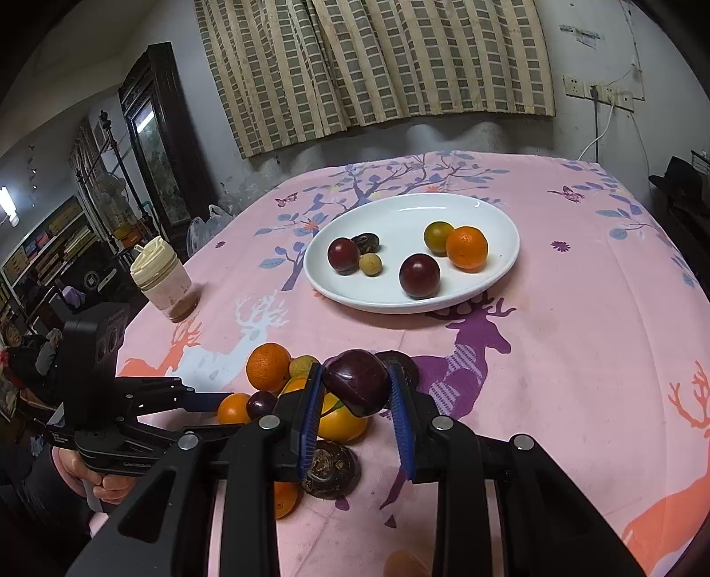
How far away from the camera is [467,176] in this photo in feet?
1.553

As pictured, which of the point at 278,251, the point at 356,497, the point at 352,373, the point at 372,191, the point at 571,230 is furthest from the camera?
the point at 372,191

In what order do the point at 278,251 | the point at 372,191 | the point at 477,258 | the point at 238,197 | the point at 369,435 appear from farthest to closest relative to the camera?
1. the point at 238,197
2. the point at 372,191
3. the point at 278,251
4. the point at 477,258
5. the point at 369,435

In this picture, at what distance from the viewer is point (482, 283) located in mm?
212

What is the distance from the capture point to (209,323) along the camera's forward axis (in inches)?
13.25

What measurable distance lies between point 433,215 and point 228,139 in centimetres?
143.5

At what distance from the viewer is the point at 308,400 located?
0.094 m

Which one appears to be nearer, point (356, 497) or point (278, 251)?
point (356, 497)

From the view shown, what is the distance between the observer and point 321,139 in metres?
1.081

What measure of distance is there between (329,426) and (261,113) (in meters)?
1.301

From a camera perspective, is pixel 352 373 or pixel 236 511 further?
pixel 352 373

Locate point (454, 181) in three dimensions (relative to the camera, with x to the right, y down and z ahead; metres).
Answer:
(0.186, -0.229, 0.460)

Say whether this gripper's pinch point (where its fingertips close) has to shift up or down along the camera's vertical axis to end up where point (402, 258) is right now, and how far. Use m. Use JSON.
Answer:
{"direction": "up", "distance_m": 0.089}

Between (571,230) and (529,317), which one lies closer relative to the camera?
(529,317)

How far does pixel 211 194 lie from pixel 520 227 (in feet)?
5.591

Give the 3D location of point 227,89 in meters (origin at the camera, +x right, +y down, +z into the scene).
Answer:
(-0.641, -1.054, 0.932)

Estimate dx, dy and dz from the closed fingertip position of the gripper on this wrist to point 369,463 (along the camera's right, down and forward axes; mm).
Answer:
(8, 75, 37)

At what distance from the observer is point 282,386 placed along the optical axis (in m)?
0.218

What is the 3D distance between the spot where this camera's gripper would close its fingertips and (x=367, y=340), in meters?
0.118

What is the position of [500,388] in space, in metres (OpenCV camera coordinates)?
(0.106, 0.063, 0.176)

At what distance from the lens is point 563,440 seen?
12.7 cm

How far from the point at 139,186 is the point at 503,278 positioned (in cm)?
230.0

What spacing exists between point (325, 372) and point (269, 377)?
114 millimetres

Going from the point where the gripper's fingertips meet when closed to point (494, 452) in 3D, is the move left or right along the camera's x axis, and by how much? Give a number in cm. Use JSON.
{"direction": "right", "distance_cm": 4.1}

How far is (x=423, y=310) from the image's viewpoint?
23.1 centimetres

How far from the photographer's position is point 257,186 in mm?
1229

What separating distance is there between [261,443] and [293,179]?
803 mm
